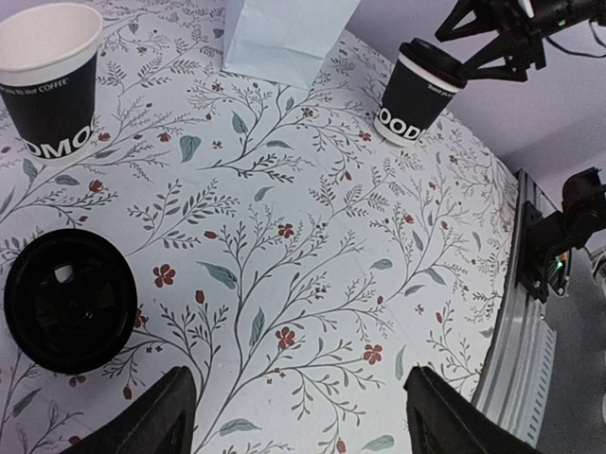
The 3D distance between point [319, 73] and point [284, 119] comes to 133 millimeters.
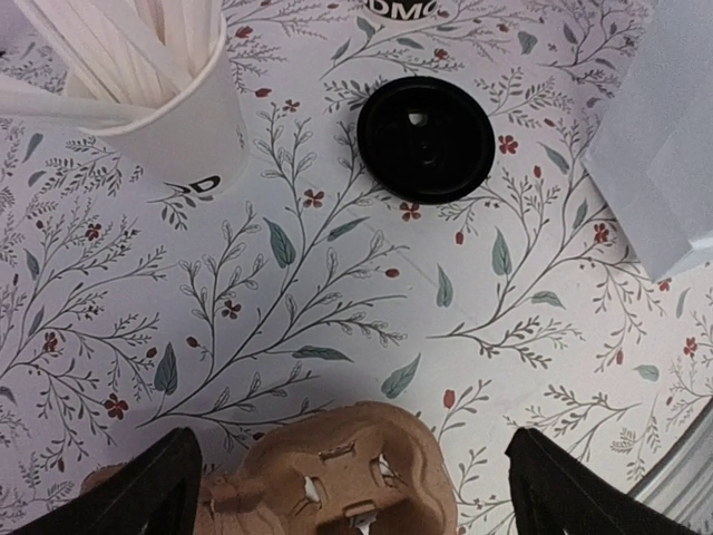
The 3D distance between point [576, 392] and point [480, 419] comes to 72 millimeters.
